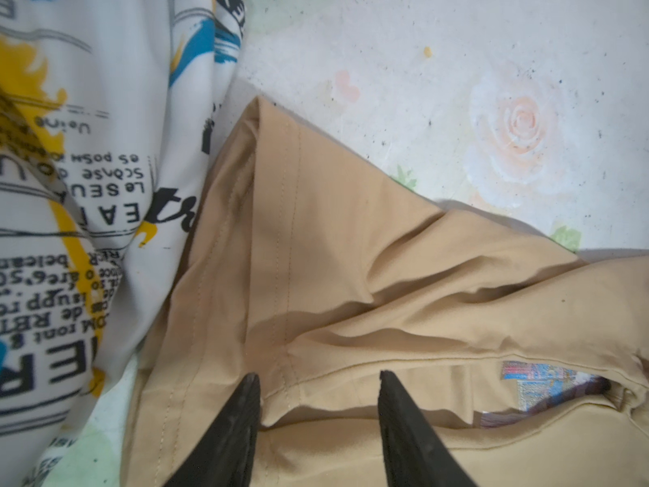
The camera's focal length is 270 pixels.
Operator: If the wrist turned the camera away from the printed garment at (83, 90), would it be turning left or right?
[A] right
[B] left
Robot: [A] right
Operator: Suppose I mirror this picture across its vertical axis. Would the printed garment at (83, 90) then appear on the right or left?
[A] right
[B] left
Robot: [A] right
